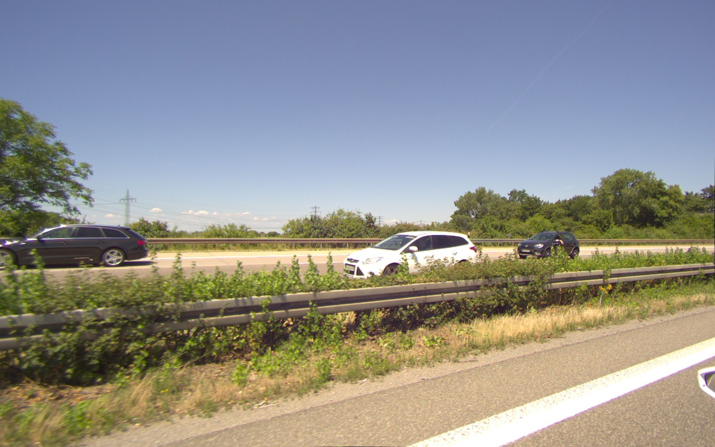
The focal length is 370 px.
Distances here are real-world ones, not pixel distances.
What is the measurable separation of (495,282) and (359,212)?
24068mm

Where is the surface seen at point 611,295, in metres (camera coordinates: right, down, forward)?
(5.59, 1.48, 8.17)

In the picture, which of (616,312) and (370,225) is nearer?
(616,312)

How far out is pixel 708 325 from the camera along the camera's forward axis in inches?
232

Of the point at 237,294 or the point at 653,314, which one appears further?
the point at 653,314

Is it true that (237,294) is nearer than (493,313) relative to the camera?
Yes

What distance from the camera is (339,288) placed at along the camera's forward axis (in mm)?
4778

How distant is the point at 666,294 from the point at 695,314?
6.34ft

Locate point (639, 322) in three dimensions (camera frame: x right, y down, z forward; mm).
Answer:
(4452, 1482, 5849)

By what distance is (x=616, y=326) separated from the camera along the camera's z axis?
5.80m

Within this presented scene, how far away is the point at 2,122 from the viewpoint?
59.3 ft

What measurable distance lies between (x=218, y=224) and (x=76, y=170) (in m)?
8.50

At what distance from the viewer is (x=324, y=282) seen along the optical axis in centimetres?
482

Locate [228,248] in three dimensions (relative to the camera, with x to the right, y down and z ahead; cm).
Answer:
(-756, 123, 2100)

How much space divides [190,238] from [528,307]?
40.8ft

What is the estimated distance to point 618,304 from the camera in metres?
7.14

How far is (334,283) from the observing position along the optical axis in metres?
4.85

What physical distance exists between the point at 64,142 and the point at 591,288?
26391 mm

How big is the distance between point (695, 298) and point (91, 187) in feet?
94.0

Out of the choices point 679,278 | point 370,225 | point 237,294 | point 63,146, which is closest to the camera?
point 237,294

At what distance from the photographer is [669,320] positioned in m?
6.06

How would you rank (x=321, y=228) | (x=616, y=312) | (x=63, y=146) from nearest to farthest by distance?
(x=616, y=312), (x=63, y=146), (x=321, y=228)

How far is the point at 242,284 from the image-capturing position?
416cm
